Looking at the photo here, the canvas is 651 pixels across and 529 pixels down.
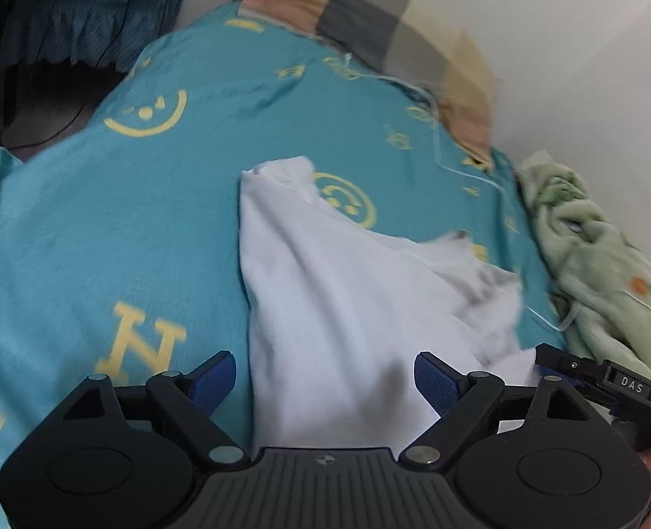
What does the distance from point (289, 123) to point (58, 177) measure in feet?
0.771

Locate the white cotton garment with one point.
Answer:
(323, 305)

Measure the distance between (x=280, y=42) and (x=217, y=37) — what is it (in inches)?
4.79

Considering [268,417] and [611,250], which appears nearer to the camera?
[268,417]

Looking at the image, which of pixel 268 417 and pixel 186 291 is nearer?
pixel 268 417

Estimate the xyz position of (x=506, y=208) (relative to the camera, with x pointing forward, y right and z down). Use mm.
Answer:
(654, 395, -126)

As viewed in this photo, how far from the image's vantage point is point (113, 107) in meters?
0.238

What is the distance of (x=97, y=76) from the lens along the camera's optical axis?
1.892 feet

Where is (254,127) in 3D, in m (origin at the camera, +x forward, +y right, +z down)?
(0.298, -0.067, -0.131)

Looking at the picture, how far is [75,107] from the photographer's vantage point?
23.01 inches

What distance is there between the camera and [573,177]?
69.1cm

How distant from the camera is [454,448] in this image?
6.0cm

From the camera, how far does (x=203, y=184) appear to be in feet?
0.756

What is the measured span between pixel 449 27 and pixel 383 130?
55.2cm

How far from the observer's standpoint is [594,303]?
1.479 feet

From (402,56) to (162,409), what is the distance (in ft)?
2.629

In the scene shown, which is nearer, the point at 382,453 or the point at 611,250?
the point at 382,453

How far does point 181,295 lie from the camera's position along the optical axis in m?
0.178
